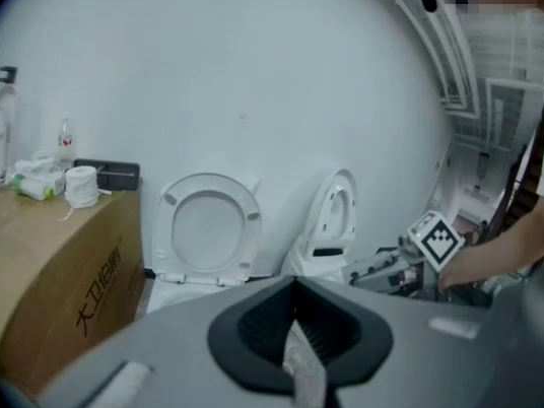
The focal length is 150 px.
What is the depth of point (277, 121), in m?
0.726
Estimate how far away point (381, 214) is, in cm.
146.7
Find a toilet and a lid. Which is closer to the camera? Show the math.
Toilet: at (207, 216), depth ~ 46.7 cm
Lid: at (329, 230), depth ~ 83.9 cm
Depths: 46.7 < 83.9
Closer: toilet
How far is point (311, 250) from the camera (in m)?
0.827
